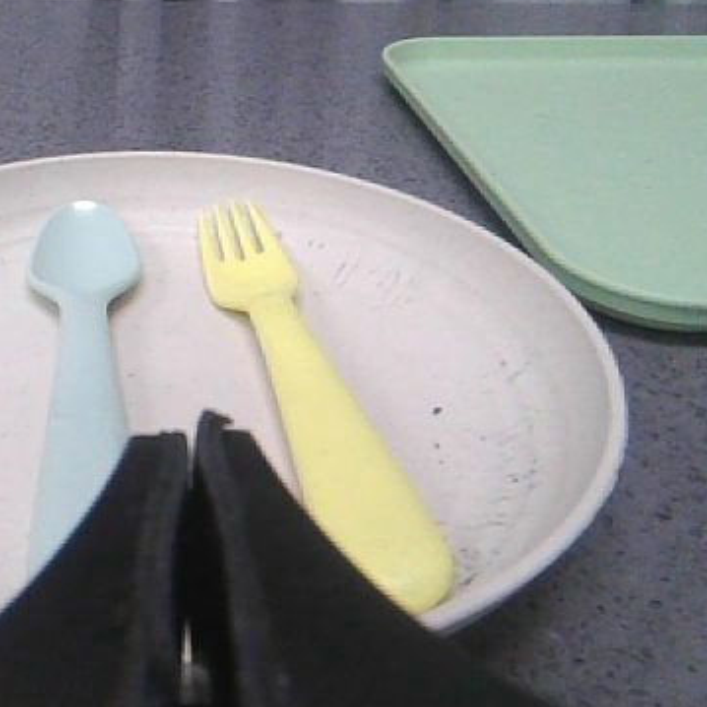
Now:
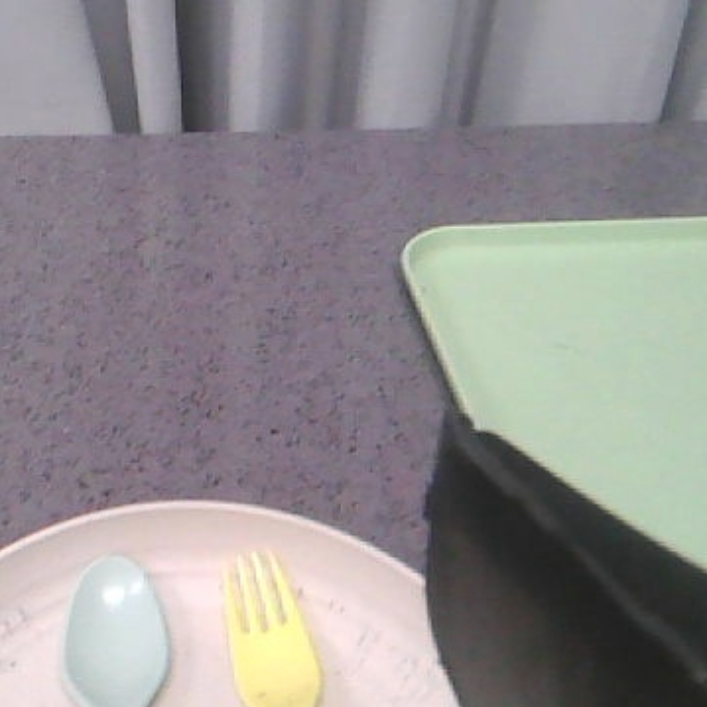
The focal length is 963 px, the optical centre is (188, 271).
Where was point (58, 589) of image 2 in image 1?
[26, 226]
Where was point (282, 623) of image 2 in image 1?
[259, 252]
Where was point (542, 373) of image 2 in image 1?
[524, 126]
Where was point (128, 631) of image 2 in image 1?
[99, 251]
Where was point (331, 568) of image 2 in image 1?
[311, 209]
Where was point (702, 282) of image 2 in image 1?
[679, 78]
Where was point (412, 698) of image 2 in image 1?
[396, 304]
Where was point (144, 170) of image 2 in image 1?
[124, 21]
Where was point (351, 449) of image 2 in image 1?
hidden
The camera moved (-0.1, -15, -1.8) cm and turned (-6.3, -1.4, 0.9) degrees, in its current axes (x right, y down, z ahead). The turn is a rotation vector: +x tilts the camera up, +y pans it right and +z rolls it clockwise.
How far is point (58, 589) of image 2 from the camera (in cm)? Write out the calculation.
Same point in image 1: (26, 226)
Lens distortion: small
With the camera's turn undone = (26, 226) rotated by (6.3, 1.4, -0.9) degrees = (47, 122)
Parallax in y = 122 - 589 = -467 px
Pixels from centre = 122 - 271 = -149 px
Depth = (focal length * move down - pixels from centre * move ahead) / parallax = (963 * (-15) - (-149) * (-1.8)) / (-467) = (-14445 - 268.2) / (-467) = -14713.2 / (-467) = 31.5 cm
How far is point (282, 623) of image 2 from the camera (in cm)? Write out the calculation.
Same point in image 1: (259, 252)
Lens distortion: small
With the camera's turn undone = (259, 252) rotated by (6.3, 1.4, -0.9) degrees = (282, 144)
Parallax in y = 144 - 623 = -479 px
Pixels from centre = 144 - 271 = -127 px
Depth = (focal length * move down - pixels from centre * move ahead) / parallax = (963 * (-15) - (-127) * (-1.8)) / (-479) = (-14445 - 228.6) / (-479) = -14673.6 / (-479) = 30.6 cm
